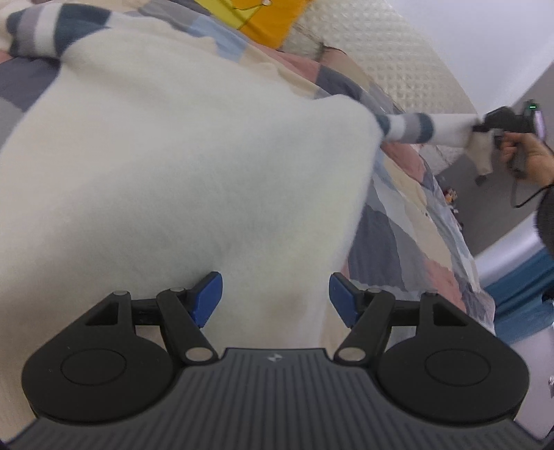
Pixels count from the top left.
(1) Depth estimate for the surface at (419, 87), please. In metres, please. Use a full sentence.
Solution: The surface at (419, 87) is at a depth of 1.035 m.
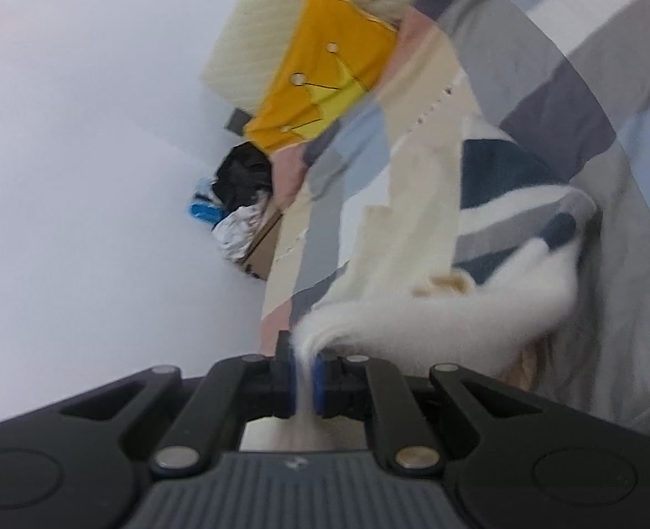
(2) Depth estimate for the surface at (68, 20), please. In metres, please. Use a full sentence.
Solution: The surface at (68, 20) is at a depth of 1.285 m.
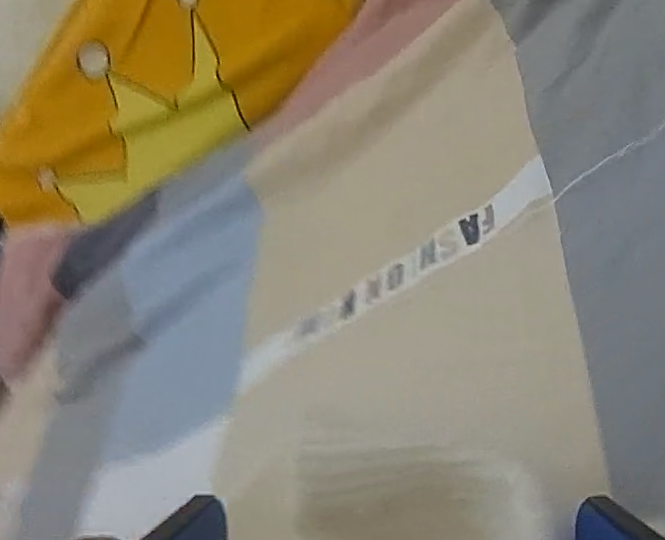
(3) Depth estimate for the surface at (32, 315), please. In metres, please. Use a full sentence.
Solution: The surface at (32, 315) is at a depth of 0.843 m.
